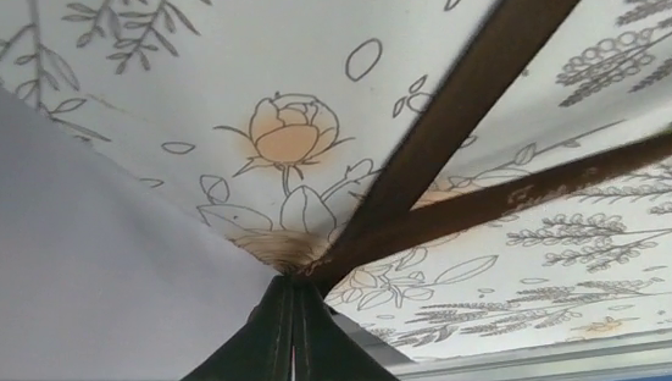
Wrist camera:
From the lens, the surface at (261,22) is about 7.6 cm away.
Between the surface at (359,14) and the surface at (433,371), the greater distance from the camera belongs to the surface at (433,371).
In camera coordinates, the surface at (439,83) has a depth of 8.6 cm.
In terms of distance to the camera, between the surface at (400,319) and the surface at (668,260) the larger belongs to the surface at (400,319).
The camera's distance to the surface at (594,148) comes out to 9.9 cm.
Measured in 3D, the distance from the surface at (400,319) to the surface at (433,371) is 6.3 cm.
